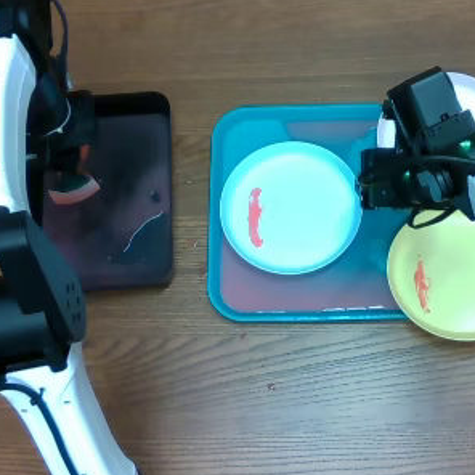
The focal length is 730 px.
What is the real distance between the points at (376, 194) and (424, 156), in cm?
8.1
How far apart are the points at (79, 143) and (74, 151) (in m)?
0.02
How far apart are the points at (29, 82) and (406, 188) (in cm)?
38.1
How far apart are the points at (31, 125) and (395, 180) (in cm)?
37.8
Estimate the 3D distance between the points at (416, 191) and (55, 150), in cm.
37.9
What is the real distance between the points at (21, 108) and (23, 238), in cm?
14.8
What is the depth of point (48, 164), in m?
0.78
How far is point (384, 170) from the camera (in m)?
0.80
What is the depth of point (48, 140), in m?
0.75
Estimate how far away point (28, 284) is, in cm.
51.6
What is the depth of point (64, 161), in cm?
78.6
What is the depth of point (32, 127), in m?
0.73
